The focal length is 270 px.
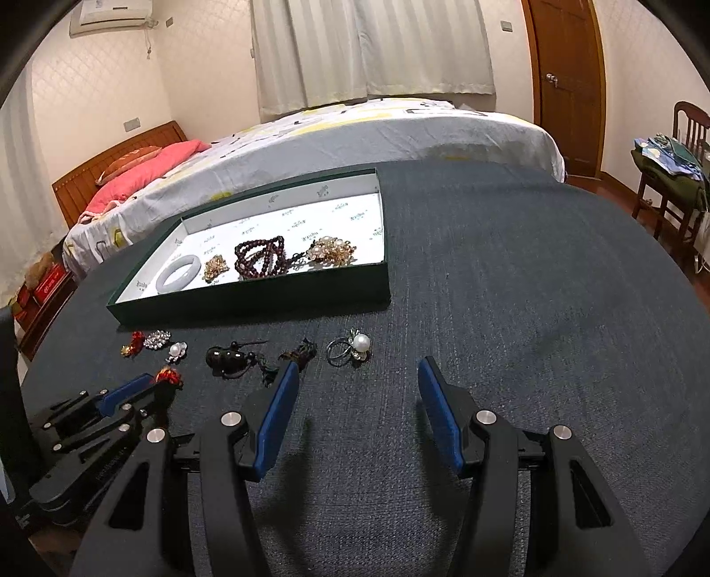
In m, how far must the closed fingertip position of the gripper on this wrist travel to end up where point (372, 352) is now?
0.040

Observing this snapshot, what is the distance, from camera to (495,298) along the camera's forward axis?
0.181m

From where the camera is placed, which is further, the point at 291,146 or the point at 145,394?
the point at 291,146

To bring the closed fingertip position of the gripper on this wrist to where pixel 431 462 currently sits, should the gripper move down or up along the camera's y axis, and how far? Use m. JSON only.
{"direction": "down", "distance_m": 0.044}

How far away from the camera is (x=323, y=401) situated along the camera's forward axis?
14.9 cm

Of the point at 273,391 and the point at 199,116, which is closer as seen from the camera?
the point at 273,391

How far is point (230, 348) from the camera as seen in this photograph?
0.178m

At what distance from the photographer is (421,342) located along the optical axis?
167mm

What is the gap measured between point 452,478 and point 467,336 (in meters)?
0.089

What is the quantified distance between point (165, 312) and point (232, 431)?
213 mm

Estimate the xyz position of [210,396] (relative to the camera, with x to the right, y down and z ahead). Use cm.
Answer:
(-10.4, 6.8, 16.1)

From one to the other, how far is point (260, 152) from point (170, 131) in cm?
197.9

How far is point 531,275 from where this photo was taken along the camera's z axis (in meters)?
0.190

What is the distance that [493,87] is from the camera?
1293 millimetres

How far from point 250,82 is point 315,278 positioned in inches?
85.91

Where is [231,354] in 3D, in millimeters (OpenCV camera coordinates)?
(-88, 39, 171)

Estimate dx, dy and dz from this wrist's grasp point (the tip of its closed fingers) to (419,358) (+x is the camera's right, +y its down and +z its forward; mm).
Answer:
(35, 0, 30)

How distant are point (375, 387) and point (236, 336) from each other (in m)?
0.118

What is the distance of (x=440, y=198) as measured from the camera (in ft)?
1.013

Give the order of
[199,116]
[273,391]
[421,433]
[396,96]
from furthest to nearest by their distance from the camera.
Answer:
[199,116] → [396,96] → [421,433] → [273,391]

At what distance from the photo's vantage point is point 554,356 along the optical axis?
136mm

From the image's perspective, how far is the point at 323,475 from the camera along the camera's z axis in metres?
0.116

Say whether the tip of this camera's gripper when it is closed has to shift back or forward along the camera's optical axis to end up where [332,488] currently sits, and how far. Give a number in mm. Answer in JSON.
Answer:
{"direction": "back", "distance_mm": 19}

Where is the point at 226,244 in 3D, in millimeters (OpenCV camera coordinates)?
(-174, -70, 321)

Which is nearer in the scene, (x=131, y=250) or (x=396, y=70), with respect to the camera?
(x=131, y=250)

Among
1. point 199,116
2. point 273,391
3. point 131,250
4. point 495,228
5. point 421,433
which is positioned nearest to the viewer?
point 273,391

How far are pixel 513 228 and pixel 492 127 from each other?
385mm
